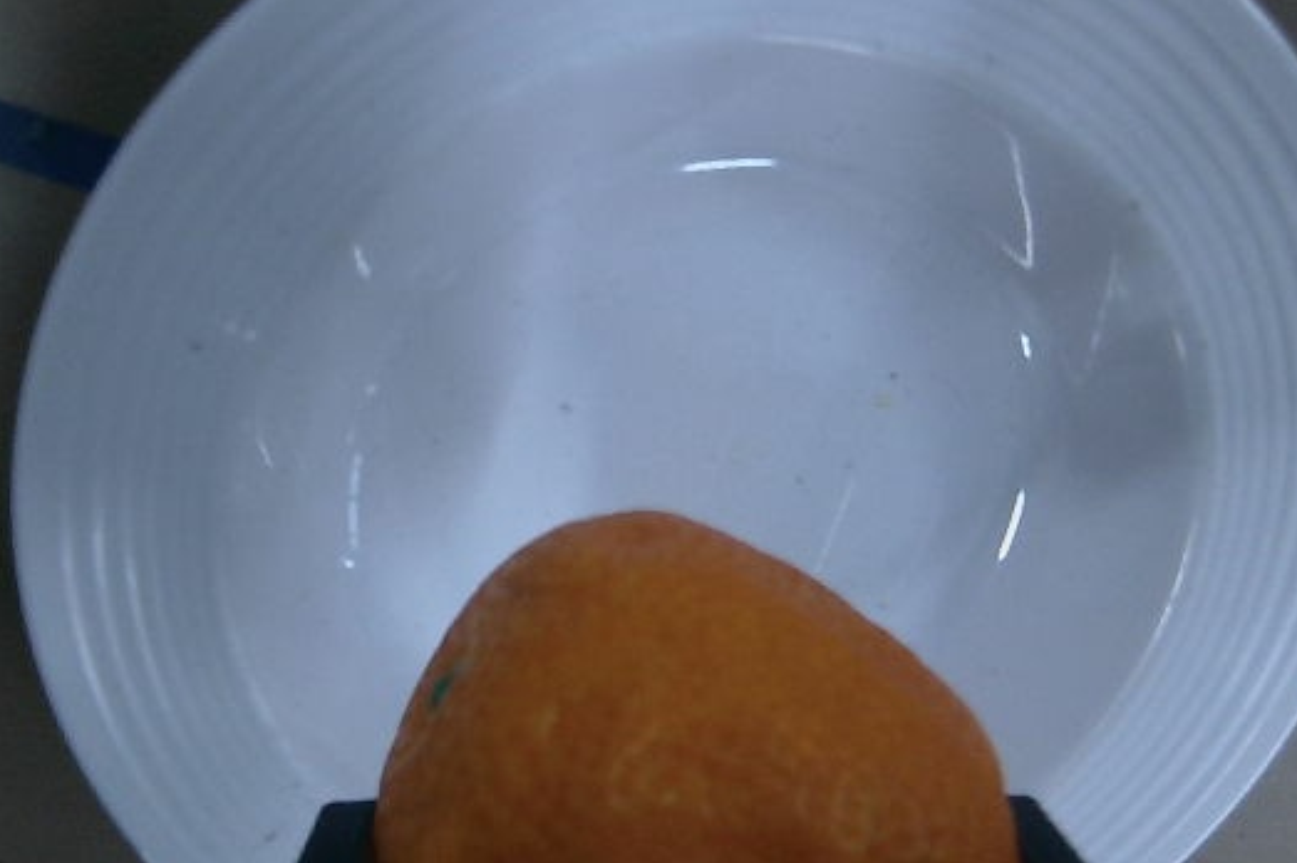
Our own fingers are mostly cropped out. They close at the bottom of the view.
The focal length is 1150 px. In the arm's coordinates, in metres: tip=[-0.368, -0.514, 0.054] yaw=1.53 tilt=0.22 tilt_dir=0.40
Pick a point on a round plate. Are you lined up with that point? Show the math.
Round plate: at (846, 199)
Going straight down, the gripper lands at: (616, 644)
Offset right in the picture ≈ 0.037 m
Offset up in the picture ≈ 0.083 m
Picture right, in the arm's axes = (cos(yaw), sin(yaw)) = (cos(1.53), sin(1.53)) = (0.041, 0.999)
Picture up, in the arm's axes = (-sin(yaw), cos(yaw)) = (-0.999, 0.041)
Move = offset right × picture right + offset up × picture up = 0.037 × (0.041, 0.999) + 0.083 × (-0.999, 0.041) = (-0.081, 0.040) m
New position = tip + move = (-0.368, -0.514) + (-0.081, 0.040) = (-0.449, -0.474) m
Distance to move = √((-0.081)² + 0.040²) = 0.090 m
Lined up (within 0.02 m)? 0.090 ≥ 0.02, so no
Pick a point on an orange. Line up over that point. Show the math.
Orange: at (685, 799)
Going straight down, the gripper lands at: (616, 644)
Offset right in the picture ≈ -0.002 m
Offset up in the picture ≈ 0.028 m (measured in the arm's xy plane; from this camera angle, the point appears below the landing spot)
Picture right, in the arm's axes = (cos(yaw), sin(yaw)) = (cos(1.53), sin(1.53)) = (0.041, 0.999)
Picture up, in the arm's axes = (-sin(yaw), cos(yaw)) = (-0.999, 0.041)
Move = offset right × picture right + offset up × picture up = -0.002 × (0.041, 0.999) + 0.028 × (-0.999, 0.041) = (-0.028, -0.001) m
New position = tip + move = (-0.368, -0.514) + (-0.028, -0.001) = (-0.396, -0.515) m
Distance to move = √((-0.028)² + (-0.001)²) = 0.028 m
Already lined up (within 0.02 m)? 0.028 ≥ 0.02, so no
